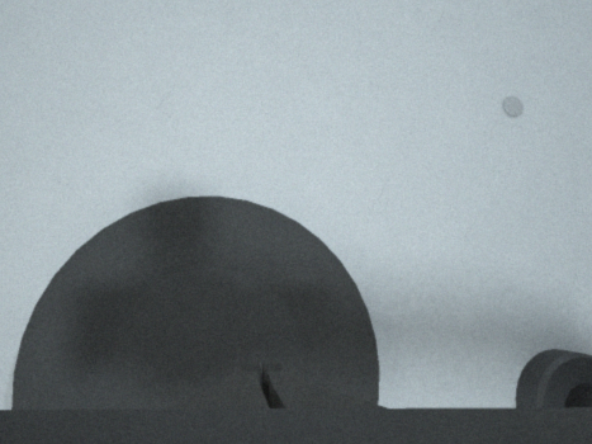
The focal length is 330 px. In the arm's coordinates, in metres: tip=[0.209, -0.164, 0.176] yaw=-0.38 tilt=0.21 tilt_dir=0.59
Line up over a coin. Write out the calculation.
Coin: at (512, 105)
Spot straight below the gripper: (234, 338)
Offset right in the image ≈ 0.270 m
Offset up in the image ≈ 0.214 m
Image right, in the arm's axes = (cos(yaw), sin(yaw)) = (cos(-0.38), sin(-0.38)) = (0.929, -0.371)
Image up, in the arm's axes = (-sin(yaw), cos(yaw)) = (0.371, 0.929)
Move = offset right × image right + offset up × image up = 0.270 × (0.929, -0.371) + 0.214 × (0.371, 0.929) = (0.330, 0.099) m
New position = tip + move = (0.209, -0.164) + (0.330, 0.099) = (0.539, -0.065) m
Length of the move = √(0.330² + 0.099²) = 0.345 m
Already lined up (within 0.02 m)? 0.345 ≥ 0.02, so no
